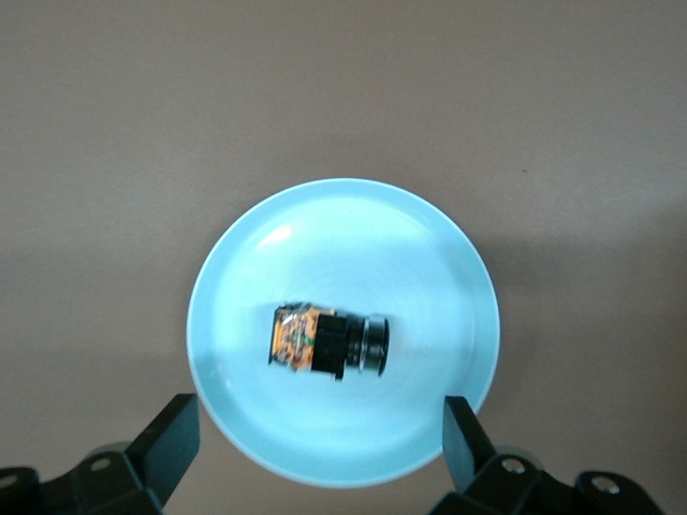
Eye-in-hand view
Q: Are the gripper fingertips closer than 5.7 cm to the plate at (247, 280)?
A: no
